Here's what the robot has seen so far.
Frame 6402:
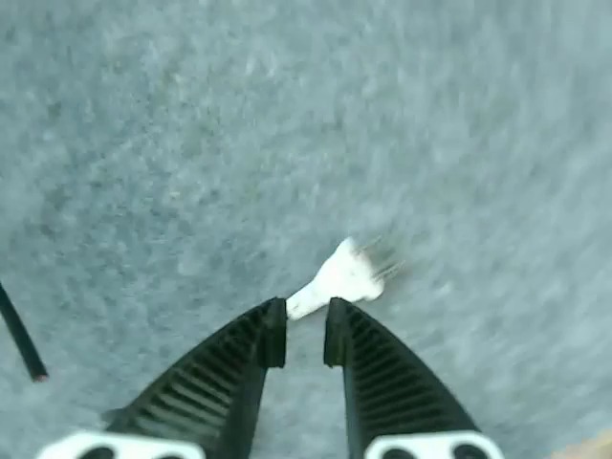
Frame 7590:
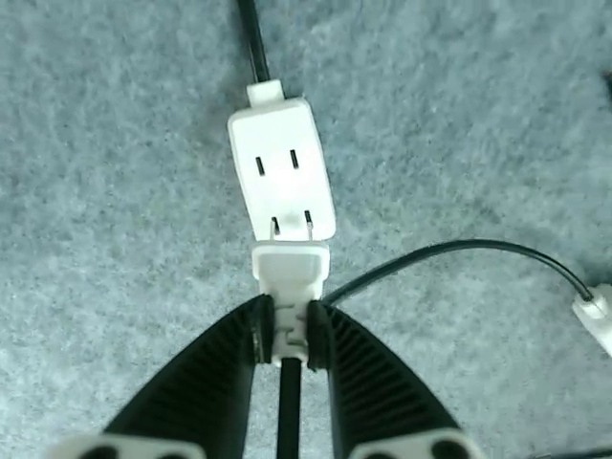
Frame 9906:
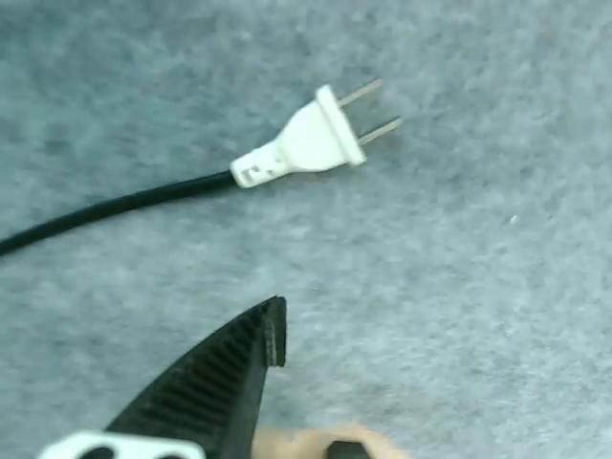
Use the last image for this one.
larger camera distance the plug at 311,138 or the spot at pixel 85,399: the spot at pixel 85,399
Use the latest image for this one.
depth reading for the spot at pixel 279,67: 125 millimetres
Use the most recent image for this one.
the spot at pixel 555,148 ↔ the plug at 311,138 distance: 75 millimetres
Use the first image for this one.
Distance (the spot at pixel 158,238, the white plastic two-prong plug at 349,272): 81 millimetres
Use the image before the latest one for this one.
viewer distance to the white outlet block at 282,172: 153 millimetres
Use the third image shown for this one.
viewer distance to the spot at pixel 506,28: 119 millimetres
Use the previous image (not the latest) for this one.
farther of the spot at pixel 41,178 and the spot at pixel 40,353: the spot at pixel 40,353
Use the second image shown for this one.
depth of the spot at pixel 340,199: 172 millimetres
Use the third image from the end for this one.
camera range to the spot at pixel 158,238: 181 millimetres
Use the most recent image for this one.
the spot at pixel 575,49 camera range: 122 millimetres
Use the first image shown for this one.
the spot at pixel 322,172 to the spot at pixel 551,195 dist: 81 millimetres
